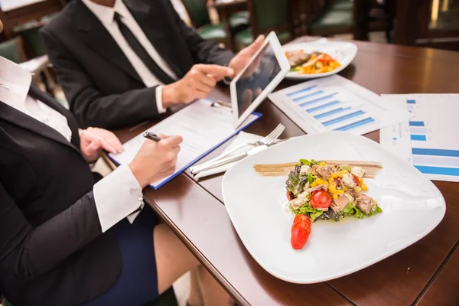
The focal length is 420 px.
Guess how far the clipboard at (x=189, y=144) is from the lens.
Around 77.9 centimetres.
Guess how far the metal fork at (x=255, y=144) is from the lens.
Around 72.1 centimetres.
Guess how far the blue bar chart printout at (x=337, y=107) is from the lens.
Around 78.3 centimetres.
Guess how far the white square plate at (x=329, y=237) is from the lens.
Around 55.0 centimetres.
